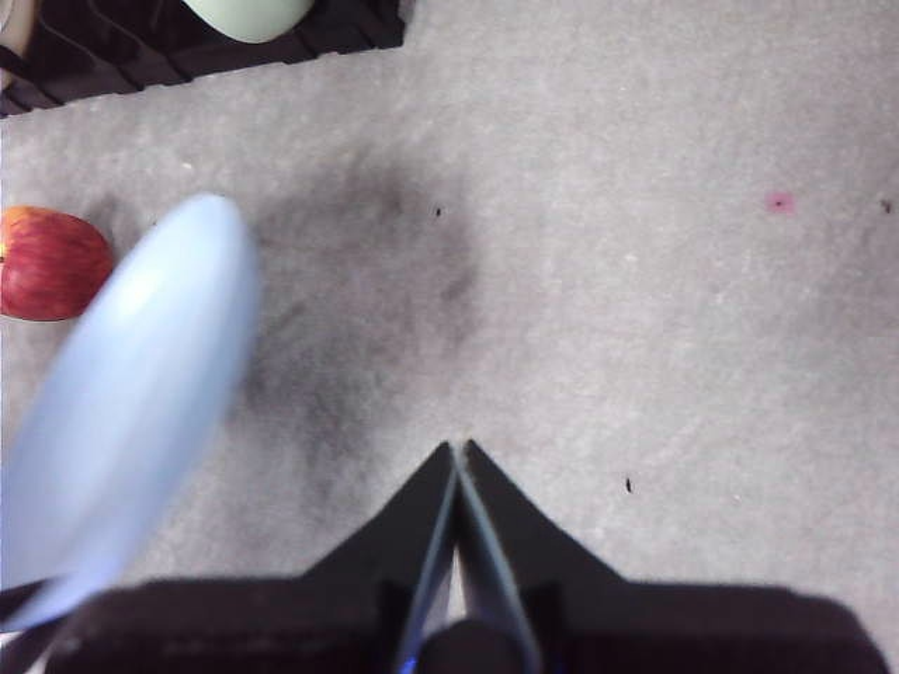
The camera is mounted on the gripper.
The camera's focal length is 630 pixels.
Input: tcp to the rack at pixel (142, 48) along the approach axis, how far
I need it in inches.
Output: 13.2 inches
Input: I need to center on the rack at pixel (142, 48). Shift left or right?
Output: left
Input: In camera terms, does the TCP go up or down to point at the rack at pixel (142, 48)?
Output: up
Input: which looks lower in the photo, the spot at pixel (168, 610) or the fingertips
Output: the spot at pixel (168, 610)
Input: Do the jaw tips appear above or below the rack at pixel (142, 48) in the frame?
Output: below
